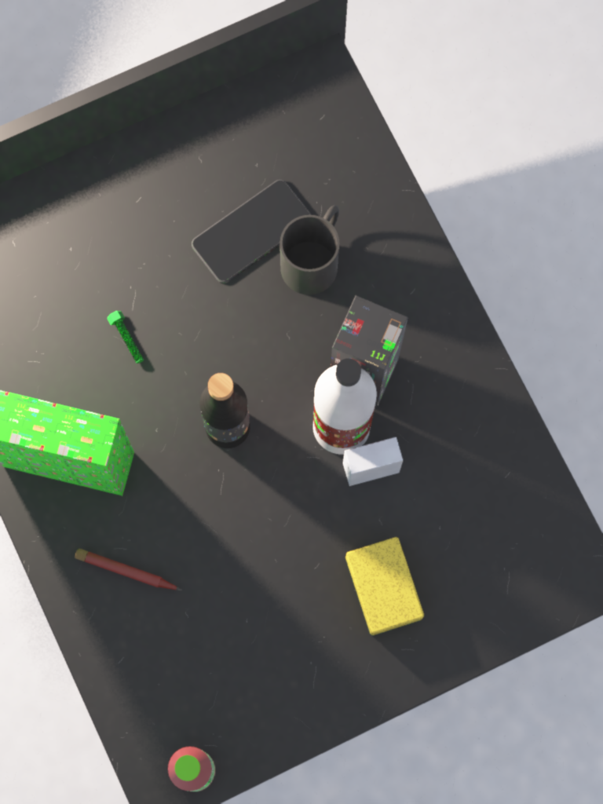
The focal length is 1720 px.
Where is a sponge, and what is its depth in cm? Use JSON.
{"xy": [384, 586], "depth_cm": 221.1}
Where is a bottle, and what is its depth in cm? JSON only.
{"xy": [224, 411], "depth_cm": 212.6}
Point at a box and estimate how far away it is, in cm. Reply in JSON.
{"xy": [63, 444], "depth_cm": 208.3}
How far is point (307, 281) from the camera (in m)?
2.278
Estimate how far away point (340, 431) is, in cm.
214.9
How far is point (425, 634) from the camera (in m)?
2.233
